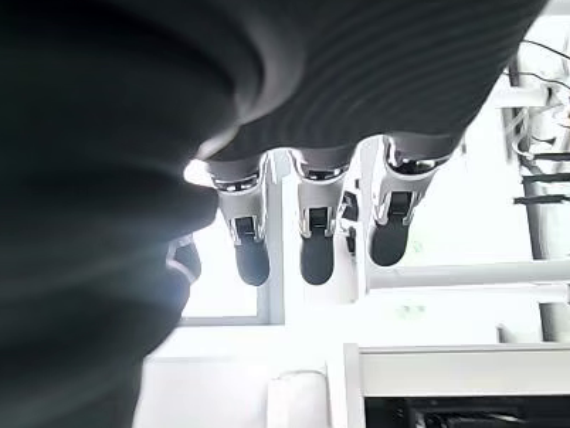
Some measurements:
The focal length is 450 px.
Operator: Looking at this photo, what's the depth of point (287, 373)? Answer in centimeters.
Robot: It's roughly 97.7 cm from the lens.
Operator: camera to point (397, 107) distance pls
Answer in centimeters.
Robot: 9.4 cm from the camera.
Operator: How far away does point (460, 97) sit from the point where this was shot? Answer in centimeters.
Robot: Approximately 9.5 cm.
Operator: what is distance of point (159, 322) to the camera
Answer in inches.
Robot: I'd estimate 2.6 in.
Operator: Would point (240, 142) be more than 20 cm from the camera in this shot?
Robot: no
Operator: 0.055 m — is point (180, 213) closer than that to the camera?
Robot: no
